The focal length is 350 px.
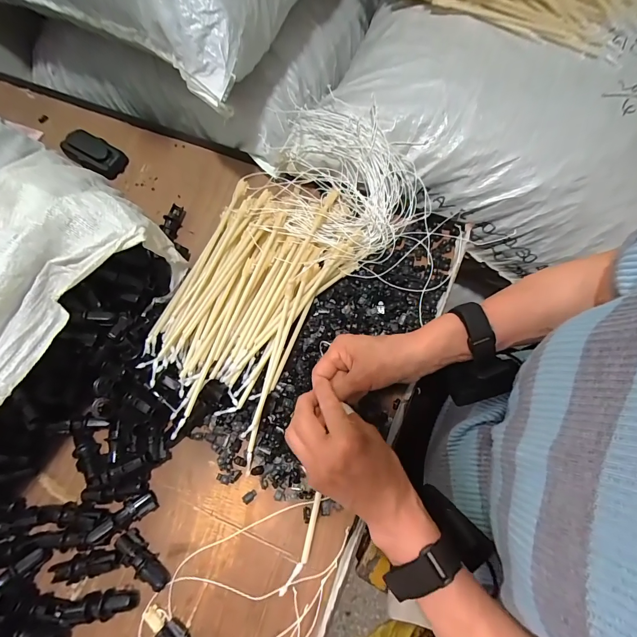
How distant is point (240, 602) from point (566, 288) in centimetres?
43.9

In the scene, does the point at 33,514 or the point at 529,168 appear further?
the point at 529,168

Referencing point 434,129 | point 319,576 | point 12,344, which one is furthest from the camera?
point 434,129

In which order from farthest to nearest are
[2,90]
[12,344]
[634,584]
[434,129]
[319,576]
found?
[2,90], [434,129], [319,576], [12,344], [634,584]

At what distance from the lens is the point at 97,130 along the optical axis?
569 millimetres

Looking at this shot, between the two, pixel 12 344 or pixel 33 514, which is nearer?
pixel 12 344

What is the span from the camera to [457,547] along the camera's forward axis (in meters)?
0.302

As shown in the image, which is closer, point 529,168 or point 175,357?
point 175,357

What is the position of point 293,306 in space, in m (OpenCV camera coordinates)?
(-0.031, -0.015, 0.432)

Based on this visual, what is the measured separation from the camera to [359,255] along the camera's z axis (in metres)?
0.464

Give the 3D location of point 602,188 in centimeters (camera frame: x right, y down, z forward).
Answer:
(39.9, -18.3, 49.4)

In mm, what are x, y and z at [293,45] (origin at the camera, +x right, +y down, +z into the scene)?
(-41, -448, 575)

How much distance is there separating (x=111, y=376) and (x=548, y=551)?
432 millimetres

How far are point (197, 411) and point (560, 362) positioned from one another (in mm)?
350

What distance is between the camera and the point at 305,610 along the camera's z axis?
34.0 centimetres

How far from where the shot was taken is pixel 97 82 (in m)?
0.596

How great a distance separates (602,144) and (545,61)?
146 mm

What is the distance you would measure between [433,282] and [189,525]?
405 mm

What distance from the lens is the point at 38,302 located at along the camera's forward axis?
0.338 metres

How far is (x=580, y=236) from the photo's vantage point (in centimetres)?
52.2

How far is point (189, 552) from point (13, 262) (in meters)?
0.333

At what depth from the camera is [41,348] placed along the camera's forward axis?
32.7cm

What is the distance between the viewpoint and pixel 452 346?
33.2 centimetres
